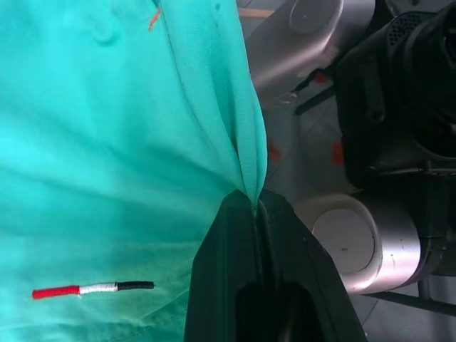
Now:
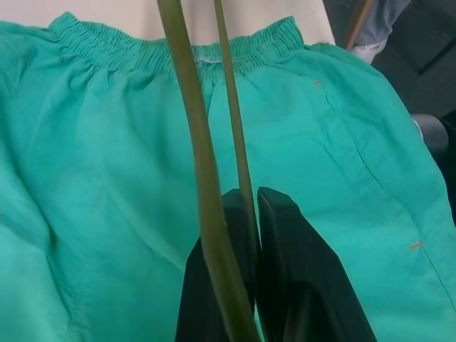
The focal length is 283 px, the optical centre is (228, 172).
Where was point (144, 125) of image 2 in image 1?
out of view
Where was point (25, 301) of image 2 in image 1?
out of view
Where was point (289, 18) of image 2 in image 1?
out of view
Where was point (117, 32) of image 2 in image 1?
out of view
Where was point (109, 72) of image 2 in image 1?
out of view
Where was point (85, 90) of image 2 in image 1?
out of view
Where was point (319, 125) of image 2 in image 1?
out of view
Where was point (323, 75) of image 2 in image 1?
out of view
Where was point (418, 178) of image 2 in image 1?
out of view
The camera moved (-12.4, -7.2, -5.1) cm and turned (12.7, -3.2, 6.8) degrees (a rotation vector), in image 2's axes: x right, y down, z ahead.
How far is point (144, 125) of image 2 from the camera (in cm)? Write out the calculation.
Match in image 1: out of view, so can't triangulate
Estimated depth ≈ 18.7 cm
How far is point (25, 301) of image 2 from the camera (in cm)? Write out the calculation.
Match in image 1: out of view, so can't triangulate
Estimated depth ≈ 15.1 cm
